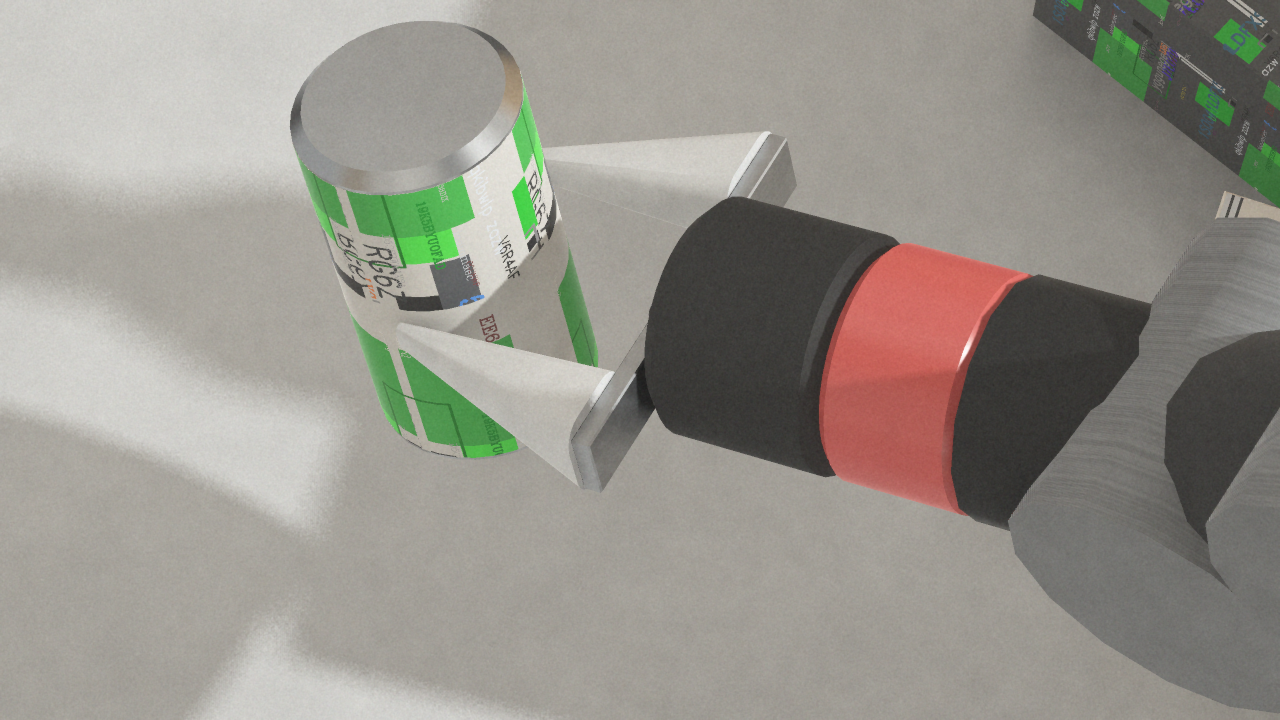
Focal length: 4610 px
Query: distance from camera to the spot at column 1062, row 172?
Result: ~1.59 m
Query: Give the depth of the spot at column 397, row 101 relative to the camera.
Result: ~1.27 m
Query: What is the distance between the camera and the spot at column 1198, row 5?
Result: ~1.53 m
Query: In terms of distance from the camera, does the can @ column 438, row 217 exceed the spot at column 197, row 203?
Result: no
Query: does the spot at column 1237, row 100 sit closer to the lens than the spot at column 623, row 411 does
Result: no
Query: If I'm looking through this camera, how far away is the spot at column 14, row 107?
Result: ~1.60 m
